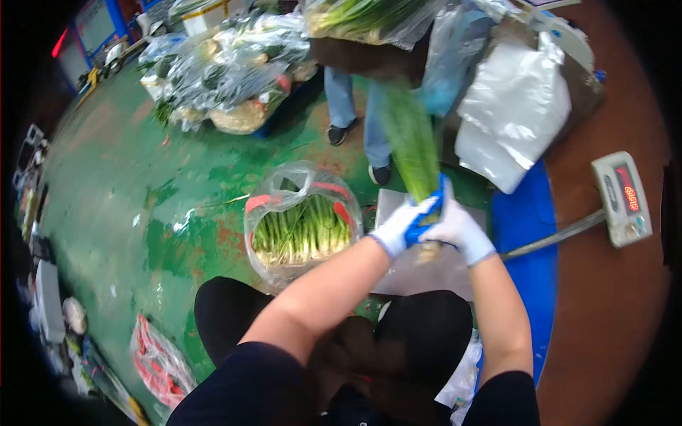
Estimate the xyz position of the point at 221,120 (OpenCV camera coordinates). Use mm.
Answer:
(-626, -479, 913)

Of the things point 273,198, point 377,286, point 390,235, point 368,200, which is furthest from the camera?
point 368,200

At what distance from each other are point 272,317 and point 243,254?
74.0 centimetres

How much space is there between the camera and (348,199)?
0.781 meters

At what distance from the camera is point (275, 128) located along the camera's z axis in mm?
1130

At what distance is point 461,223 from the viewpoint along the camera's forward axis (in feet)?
1.108

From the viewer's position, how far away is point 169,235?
88.8cm

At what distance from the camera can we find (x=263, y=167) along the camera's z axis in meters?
1.047

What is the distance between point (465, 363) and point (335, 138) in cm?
110.3

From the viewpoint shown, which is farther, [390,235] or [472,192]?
[472,192]

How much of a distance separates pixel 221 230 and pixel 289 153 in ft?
1.682

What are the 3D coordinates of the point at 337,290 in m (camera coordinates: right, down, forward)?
(-0.009, 0.107, 0.296)

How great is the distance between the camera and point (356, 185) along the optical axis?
1.077 meters

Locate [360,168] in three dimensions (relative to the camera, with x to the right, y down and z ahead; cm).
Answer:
(8.3, -23.9, 109.7)

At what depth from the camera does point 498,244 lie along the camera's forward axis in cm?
106.2

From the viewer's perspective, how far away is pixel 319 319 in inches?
10.68

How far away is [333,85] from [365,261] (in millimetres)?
830

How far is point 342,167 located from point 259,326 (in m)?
0.941

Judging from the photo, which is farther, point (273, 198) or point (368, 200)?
point (368, 200)

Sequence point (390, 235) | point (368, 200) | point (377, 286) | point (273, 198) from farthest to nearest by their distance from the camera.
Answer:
point (368, 200) > point (377, 286) > point (273, 198) > point (390, 235)

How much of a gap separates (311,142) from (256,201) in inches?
18.71

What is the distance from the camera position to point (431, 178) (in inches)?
14.81
